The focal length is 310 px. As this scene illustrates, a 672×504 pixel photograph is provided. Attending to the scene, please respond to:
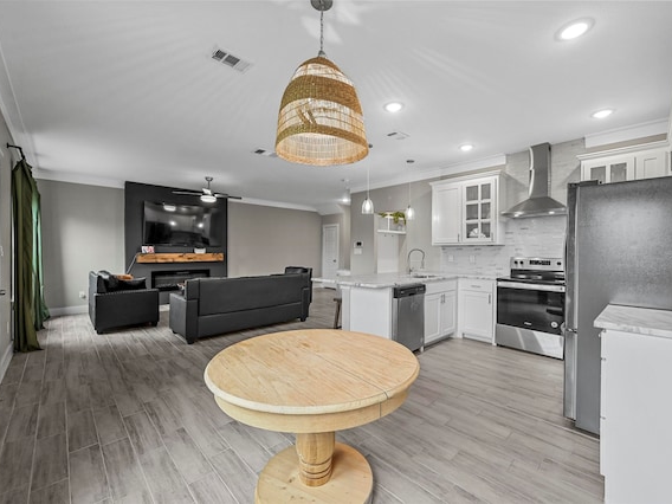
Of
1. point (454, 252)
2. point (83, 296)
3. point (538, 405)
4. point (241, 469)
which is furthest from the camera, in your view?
point (83, 296)

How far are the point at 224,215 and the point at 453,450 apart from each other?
7.37 meters

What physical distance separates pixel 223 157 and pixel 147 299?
99.3 inches

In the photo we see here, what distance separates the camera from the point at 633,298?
1.85 m

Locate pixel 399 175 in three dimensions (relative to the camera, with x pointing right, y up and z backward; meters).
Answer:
(1.19, 1.43, -5.75)

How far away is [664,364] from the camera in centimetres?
130

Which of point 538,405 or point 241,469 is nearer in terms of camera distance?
point 241,469

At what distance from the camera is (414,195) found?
5566mm

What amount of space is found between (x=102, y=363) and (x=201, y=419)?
190 cm

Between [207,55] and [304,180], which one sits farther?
[304,180]

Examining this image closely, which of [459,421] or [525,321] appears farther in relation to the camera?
[525,321]

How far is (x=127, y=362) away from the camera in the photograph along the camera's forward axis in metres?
3.45

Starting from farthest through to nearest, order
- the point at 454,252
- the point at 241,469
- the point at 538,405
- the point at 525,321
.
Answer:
the point at 454,252 > the point at 525,321 > the point at 538,405 > the point at 241,469

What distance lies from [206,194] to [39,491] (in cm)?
555

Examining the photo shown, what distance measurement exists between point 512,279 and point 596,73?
2.25 metres

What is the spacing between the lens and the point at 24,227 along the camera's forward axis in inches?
152

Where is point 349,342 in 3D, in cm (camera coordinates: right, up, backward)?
(8, -50, -170)

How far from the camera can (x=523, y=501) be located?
4.94ft

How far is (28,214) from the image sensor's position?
13.6 ft

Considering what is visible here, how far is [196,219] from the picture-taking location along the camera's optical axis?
7.50m

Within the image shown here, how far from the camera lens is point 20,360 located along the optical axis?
3.52 metres

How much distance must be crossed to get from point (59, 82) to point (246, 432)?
333cm

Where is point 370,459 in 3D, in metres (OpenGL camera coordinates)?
(0.21, -1.23, -1.83)
